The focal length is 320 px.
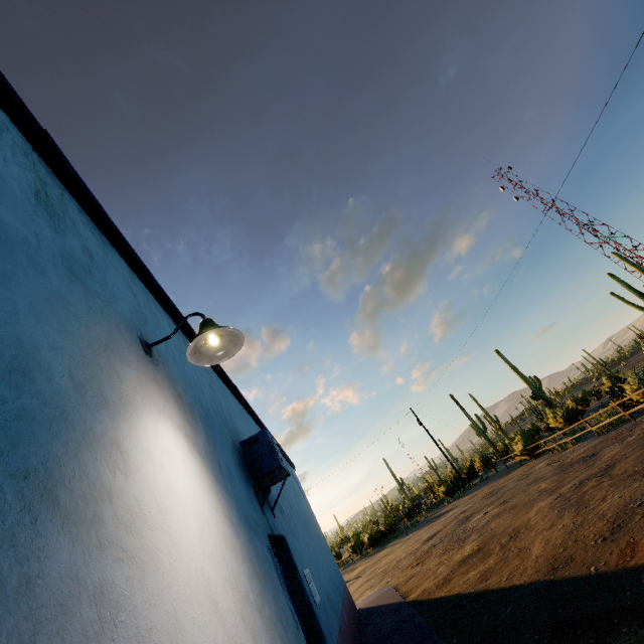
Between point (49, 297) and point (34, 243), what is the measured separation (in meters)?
0.36

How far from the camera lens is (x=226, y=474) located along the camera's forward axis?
3.15 m

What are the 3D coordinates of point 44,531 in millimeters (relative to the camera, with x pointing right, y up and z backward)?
(-824, -623, -957)

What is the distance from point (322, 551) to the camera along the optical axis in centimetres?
844

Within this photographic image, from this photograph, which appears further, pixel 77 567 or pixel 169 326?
pixel 169 326

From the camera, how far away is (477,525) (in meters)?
11.0

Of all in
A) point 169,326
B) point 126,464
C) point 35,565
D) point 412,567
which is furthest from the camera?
point 412,567

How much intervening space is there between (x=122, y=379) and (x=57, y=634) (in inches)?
50.5

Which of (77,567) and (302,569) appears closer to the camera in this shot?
(77,567)

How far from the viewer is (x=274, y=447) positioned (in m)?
4.30

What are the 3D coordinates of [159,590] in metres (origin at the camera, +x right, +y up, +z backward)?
(-0.67, -1.11, -1.34)

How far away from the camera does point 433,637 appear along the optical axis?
508 cm

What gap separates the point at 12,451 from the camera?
3.22 feet

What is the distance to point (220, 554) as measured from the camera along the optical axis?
82.8 inches

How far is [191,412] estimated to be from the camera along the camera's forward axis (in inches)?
118

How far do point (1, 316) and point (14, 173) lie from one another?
1.20 m

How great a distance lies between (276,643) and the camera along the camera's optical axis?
2.30 m

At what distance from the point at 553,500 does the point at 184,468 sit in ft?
30.6

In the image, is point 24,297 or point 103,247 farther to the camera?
point 103,247

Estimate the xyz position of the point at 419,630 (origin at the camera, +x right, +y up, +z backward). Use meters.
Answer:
(1.72, -5.46, -5.70)

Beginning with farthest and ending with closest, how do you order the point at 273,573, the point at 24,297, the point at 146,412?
the point at 273,573
the point at 146,412
the point at 24,297

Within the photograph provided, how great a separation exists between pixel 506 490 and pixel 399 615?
34.0 ft

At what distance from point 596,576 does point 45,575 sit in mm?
5710
